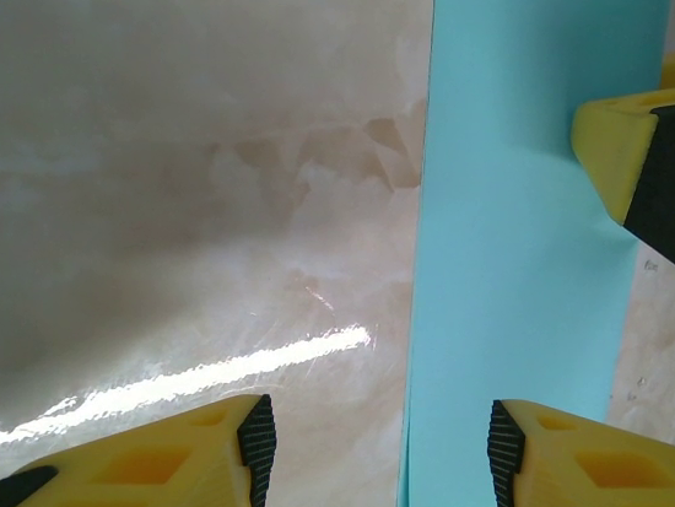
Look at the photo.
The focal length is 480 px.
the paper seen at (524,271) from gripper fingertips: 109 millimeters
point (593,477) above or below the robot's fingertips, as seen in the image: below
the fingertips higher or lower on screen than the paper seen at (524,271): lower
